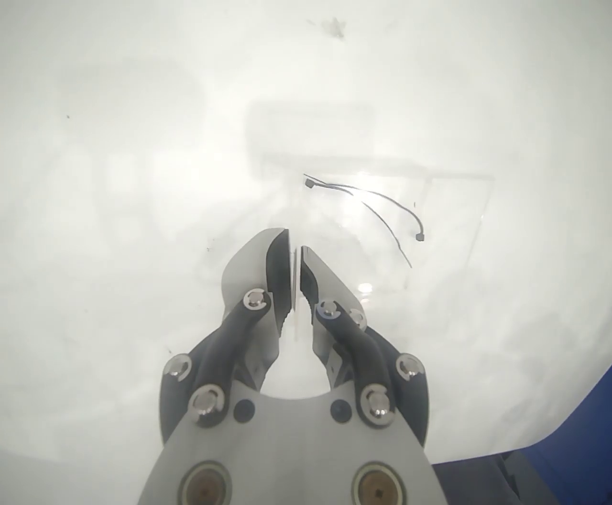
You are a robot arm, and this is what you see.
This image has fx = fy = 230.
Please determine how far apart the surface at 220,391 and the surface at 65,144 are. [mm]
Approximately 158 millimetres.

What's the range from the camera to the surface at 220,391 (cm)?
About 6.1 centimetres from the camera.

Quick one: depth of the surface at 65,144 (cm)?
Maybe 11.8 centimetres.

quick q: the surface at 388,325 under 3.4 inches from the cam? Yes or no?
no

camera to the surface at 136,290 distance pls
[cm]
Maybe 15.4 centimetres.

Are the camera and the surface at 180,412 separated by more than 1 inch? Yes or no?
yes

